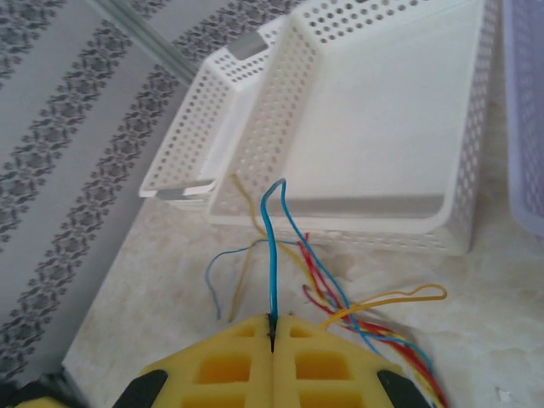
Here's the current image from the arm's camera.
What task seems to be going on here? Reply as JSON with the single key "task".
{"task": "picking up colored wires with a gripper, possibly to sort them into baskets"}
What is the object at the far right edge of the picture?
It is part of a light purple plastic basket.
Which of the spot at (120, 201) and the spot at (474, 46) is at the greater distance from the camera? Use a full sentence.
Of the pair the spot at (120, 201) and the spot at (474, 46), the one farther out is the spot at (120, 201).
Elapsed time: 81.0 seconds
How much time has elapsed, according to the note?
The elapsed time is 81.0 seconds.
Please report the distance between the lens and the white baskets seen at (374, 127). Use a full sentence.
The photo places the white baskets seen at (374, 127) at a depth of 377 millimeters.
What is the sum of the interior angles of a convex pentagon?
The interior angles of a convex pentagon add up to 540 degrees.
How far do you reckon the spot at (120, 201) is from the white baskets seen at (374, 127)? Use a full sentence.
Going straight from the spot at (120, 201) to the white baskets seen at (374, 127) covers 590 millimeters.
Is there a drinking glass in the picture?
No, there isn't.
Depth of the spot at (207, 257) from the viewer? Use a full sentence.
Along the camera's viewing axis, the spot at (207, 257) is 474 millimeters out.
